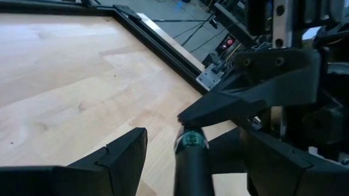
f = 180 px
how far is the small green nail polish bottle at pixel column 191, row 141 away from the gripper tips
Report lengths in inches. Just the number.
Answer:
0.8
